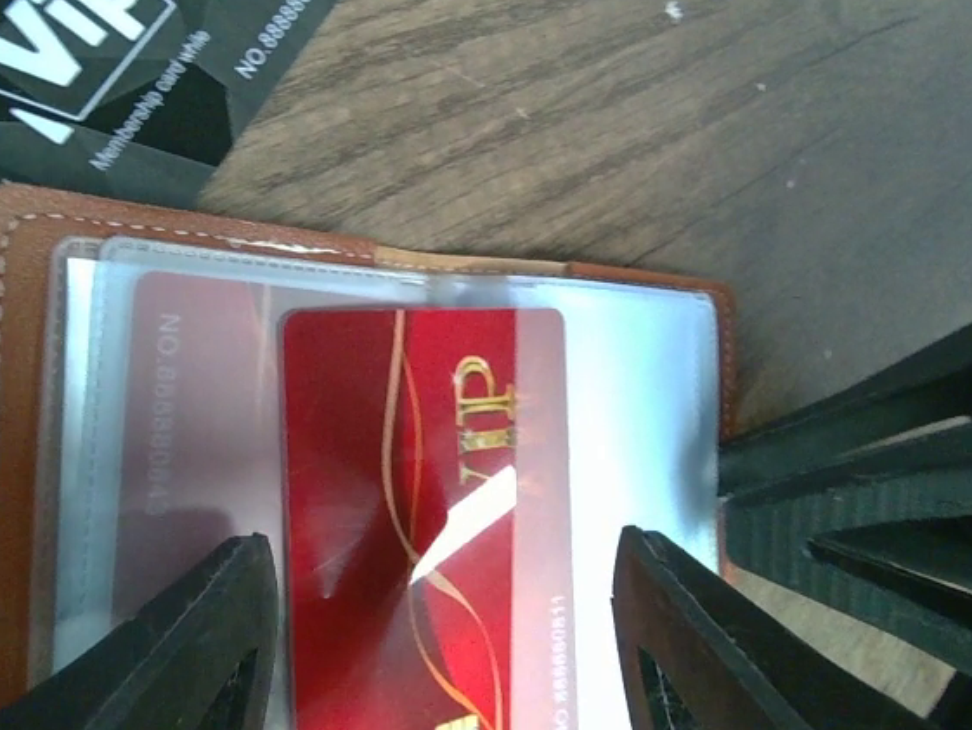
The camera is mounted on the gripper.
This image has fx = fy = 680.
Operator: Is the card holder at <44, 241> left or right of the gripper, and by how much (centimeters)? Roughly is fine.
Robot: left: 6
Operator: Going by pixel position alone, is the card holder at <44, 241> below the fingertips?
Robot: nope
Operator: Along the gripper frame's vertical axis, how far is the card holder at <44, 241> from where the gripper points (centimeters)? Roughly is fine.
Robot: up: 4
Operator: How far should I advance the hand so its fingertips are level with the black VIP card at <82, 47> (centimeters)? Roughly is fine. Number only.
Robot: 4
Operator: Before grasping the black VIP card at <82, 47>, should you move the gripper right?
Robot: nope
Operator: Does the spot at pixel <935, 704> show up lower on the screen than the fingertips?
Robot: yep
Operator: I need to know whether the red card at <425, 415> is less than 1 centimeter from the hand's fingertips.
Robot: nope
